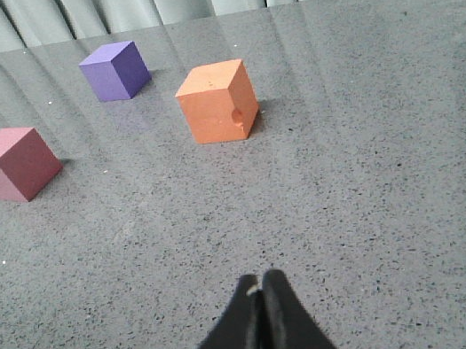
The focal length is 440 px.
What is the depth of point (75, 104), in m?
0.655
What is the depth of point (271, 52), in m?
0.601
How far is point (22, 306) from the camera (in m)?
0.363
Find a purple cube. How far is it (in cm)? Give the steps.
Pixel: (116, 70)
Edge pixels: (101, 45), (131, 97)
Size in pixels = √((131 - 101)² + (97 - 45)²) = 60 px
Actual size ≈ 8.9 cm
Distance = focal length · actual size / size in pixels = 440 · 8.9 / 60 = 65.3 cm
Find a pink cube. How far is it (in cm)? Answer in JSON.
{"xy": [17, 163], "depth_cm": 47.0}
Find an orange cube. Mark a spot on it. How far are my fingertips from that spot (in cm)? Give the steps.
Where the fingertips would meet: pixel (271, 306), depth ≈ 11.7 cm
Orange cube: pixel (218, 101), depth ≈ 43.2 cm
Forward = object depth - fingertip depth = 43.2 - 11.7 = 31.5 cm
Right of the fingertips ≈ -4.4 cm
Down from the fingertips ≈ -11.6 cm
Straight-line distance = √(forward² + right² + down²) = √(31.5² + (-4.4)² + (-11.6)²) = 33.9 cm
